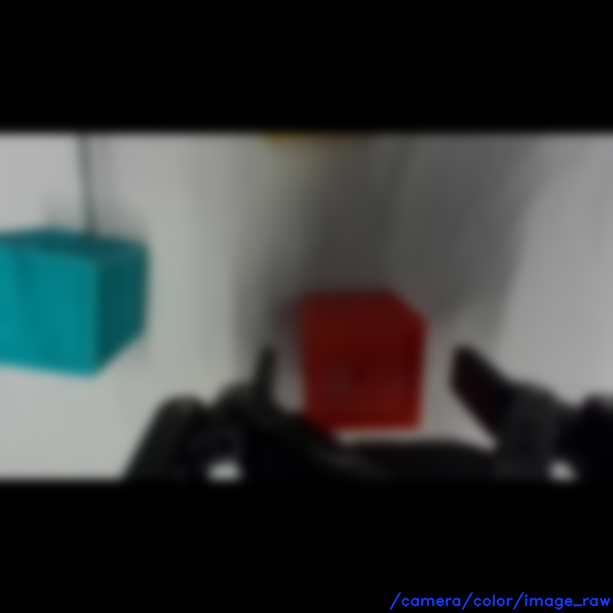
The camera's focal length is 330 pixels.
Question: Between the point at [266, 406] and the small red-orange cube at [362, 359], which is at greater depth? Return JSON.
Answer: {"result": "small red-orange cube at [362, 359]"}

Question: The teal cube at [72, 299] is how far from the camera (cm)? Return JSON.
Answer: {"result_cm": 14.3}

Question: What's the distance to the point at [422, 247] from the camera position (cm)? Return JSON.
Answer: {"result_cm": 18.6}

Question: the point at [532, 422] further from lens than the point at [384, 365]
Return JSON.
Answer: {"result": false}

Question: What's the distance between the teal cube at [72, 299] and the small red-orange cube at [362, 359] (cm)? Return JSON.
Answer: {"result_cm": 12.9}

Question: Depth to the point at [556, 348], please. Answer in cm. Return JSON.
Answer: {"result_cm": 20.4}

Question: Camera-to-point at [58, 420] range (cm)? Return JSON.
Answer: {"result_cm": 21.5}

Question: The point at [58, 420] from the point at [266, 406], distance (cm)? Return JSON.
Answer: {"result_cm": 19.2}

